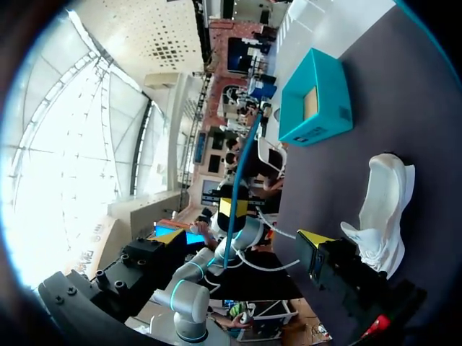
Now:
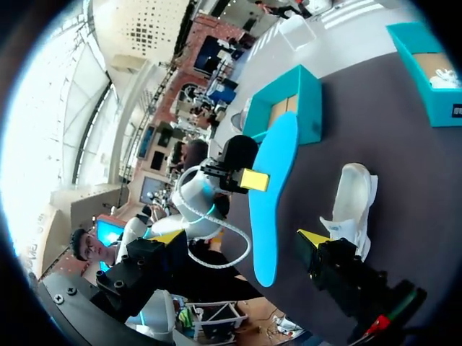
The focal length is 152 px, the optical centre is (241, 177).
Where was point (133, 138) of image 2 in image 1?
[187, 146]
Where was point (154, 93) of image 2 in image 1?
[197, 101]
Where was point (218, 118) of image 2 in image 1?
[266, 114]
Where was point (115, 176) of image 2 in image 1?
[174, 183]
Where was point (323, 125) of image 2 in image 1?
[353, 110]
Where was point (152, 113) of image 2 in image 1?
[201, 120]
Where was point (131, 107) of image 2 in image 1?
[178, 118]
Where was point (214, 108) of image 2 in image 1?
[259, 105]
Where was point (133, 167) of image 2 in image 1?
[191, 173]
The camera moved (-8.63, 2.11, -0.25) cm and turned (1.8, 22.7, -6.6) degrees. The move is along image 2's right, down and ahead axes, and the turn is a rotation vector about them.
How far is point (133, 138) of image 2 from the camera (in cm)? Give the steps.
In image 1: (187, 146)
Lens distortion: too large to triangulate
Estimated depth ~ 596.9 cm
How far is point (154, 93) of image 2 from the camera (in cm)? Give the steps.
In image 1: (197, 101)
Lens distortion: too large to triangulate
Estimated depth ~ 563.2 cm
